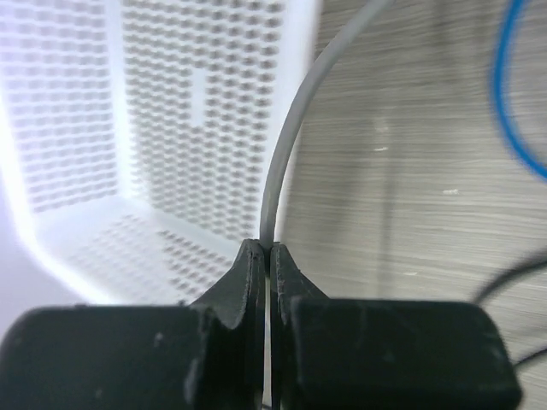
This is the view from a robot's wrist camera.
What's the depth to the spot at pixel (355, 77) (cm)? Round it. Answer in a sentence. The spot at pixel (355, 77) sits 23cm from the camera.
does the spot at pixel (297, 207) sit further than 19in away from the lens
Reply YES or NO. NO
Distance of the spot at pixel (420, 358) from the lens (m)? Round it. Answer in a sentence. Measured from the camera, the spot at pixel (420, 358) is 0.03m away.
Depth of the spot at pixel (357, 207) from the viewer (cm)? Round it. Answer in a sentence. Seen from the camera, the spot at pixel (357, 207) lies at a depth of 26cm.
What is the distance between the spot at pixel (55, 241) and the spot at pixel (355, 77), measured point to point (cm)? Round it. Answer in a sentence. The straight-line distance between the spot at pixel (55, 241) and the spot at pixel (355, 77) is 31cm.
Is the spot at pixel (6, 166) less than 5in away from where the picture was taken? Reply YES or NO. NO
